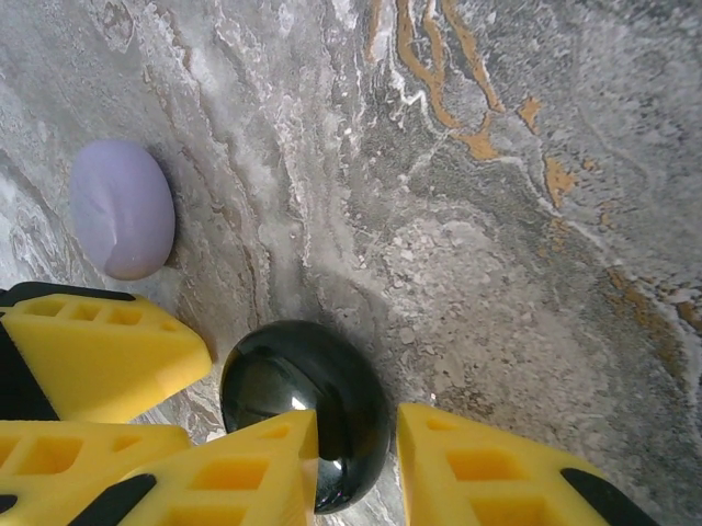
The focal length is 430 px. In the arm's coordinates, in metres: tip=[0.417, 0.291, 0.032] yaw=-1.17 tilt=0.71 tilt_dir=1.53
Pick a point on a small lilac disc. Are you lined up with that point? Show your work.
Small lilac disc: pixel (123, 213)
Where the gripper would land if lowered vertically: (357, 425)
Error right in the image ≈ -0.087 m
Error up in the image ≈ 0.046 m
Image right, in the arm's axes = (cos(yaw), sin(yaw)) = (cos(-1.17), sin(-1.17)) = (0.390, -0.921)
Image up, in the arm's axes = (-sin(yaw), cos(yaw)) = (0.921, 0.390)
Move = error right · image right + error up · image up = -0.087 · (0.390, -0.921) + 0.046 · (0.921, 0.390) = (0.008, 0.098) m
New position = tip + move = (0.417, 0.291) + (0.008, 0.098) = (0.425, 0.389) m
Length of the move = √(0.008² + 0.098²) = 0.098 m
Lined up (within 0.02 m)? 0.098 ≥ 0.02, so no
